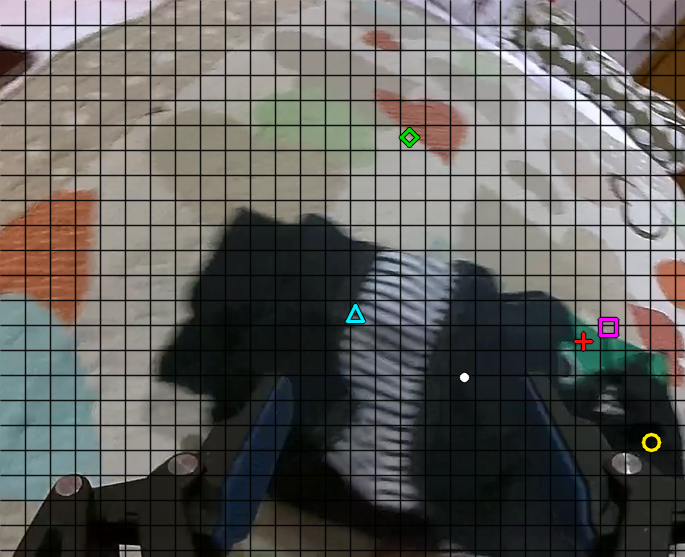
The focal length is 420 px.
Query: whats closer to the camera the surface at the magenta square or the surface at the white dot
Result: the surface at the white dot
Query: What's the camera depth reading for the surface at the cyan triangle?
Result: roughly 18 cm
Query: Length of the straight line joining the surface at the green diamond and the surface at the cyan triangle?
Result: roughly 19 cm
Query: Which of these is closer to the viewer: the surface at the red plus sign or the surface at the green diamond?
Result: the surface at the red plus sign
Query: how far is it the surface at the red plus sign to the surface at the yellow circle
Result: roughly 8 cm
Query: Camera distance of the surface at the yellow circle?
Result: roughly 18 cm
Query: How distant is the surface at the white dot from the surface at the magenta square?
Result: roughly 19 cm
